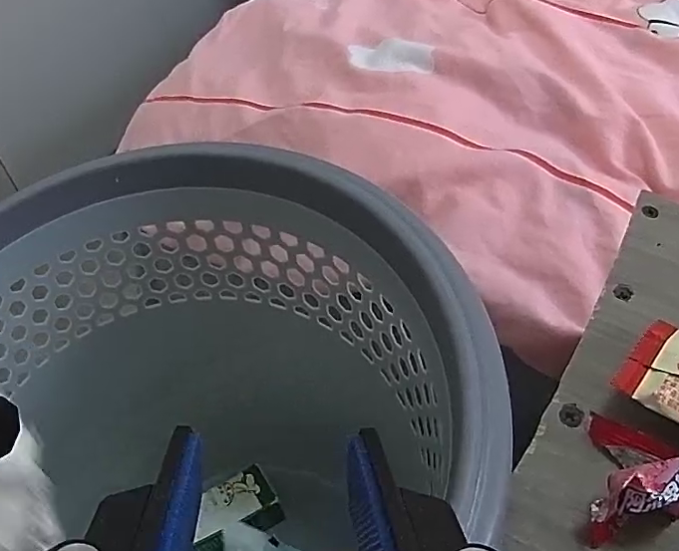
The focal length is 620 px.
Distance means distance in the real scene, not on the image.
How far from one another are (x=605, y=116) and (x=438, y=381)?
290 mm

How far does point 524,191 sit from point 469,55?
14.1cm

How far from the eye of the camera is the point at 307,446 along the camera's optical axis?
1.239 feet

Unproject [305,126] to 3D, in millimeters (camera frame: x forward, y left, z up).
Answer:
(447, 24, 111)

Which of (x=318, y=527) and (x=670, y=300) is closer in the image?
(x=670, y=300)

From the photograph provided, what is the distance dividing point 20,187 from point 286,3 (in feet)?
2.78

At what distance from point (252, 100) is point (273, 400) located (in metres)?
0.27

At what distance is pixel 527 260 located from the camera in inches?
13.85

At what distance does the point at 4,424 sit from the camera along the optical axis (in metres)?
0.15

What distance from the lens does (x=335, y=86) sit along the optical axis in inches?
18.40

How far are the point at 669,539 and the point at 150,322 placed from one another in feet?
0.88

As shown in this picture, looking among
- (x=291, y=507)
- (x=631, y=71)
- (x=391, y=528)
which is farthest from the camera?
(x=631, y=71)

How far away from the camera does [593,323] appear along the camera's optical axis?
206 mm

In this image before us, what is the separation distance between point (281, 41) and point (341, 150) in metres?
0.19

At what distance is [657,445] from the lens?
0.16 m

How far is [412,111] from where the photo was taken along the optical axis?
1.378 ft

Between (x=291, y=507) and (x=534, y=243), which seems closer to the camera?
(x=534, y=243)

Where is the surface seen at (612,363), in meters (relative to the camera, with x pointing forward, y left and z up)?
(0.194, -0.094, -0.029)

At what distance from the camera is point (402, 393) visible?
0.839 ft

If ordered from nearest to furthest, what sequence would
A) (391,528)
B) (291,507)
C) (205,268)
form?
1. (391,528)
2. (205,268)
3. (291,507)

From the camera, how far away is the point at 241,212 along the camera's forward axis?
26.9cm

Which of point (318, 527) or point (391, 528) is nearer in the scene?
point (391, 528)

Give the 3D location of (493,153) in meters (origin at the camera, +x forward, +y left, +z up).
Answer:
(0.390, -0.102, 0.080)
